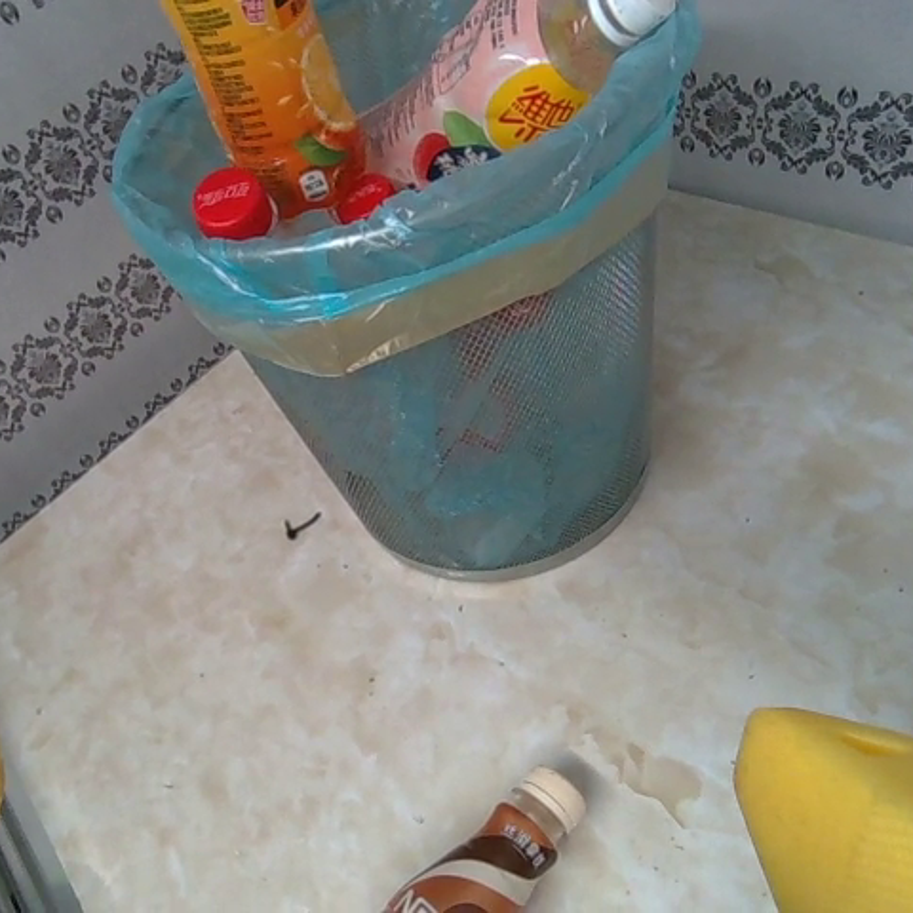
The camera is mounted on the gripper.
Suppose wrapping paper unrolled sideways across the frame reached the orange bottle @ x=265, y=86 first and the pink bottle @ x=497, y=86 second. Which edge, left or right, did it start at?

left

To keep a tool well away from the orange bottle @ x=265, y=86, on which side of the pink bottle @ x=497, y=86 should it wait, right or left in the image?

right

